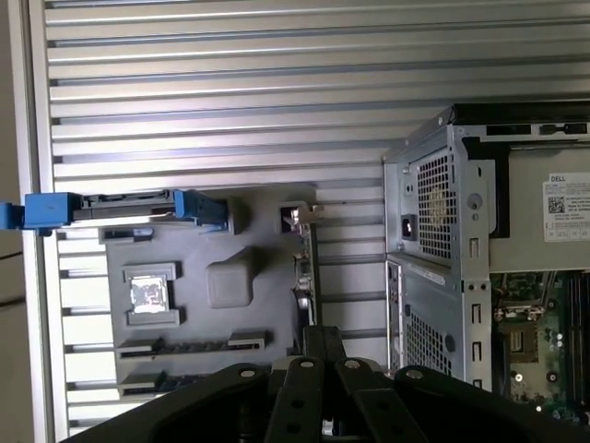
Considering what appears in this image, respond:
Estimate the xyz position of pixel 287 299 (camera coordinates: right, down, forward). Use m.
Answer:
(-0.009, 0.075, 0.370)

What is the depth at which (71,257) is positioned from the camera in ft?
1.238

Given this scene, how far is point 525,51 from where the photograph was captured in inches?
14.63

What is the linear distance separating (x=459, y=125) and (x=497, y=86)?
21.5cm

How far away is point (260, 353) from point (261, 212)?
0.470 ft

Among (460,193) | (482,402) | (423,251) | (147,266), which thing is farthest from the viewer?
(147,266)

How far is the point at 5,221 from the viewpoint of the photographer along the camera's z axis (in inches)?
8.33

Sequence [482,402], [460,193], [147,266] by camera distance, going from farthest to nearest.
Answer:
[147,266]
[460,193]
[482,402]

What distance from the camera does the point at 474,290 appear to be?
0.681 ft

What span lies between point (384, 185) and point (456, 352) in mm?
193

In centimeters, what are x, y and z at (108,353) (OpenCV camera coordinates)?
(-19.7, 13.4, 37.9)

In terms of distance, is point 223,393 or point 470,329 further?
point 470,329

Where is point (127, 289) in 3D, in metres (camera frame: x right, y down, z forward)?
(-0.170, 0.065, 0.368)

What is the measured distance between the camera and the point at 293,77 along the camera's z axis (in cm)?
37.3

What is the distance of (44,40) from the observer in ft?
1.221

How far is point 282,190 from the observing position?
37.1 cm

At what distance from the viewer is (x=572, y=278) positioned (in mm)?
364

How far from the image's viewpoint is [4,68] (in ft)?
1.334

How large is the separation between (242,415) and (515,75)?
418 mm

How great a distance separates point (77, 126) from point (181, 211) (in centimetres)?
24.6

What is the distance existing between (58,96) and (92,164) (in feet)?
0.259

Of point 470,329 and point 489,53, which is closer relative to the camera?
point 470,329

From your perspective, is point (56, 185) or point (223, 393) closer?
point (223, 393)
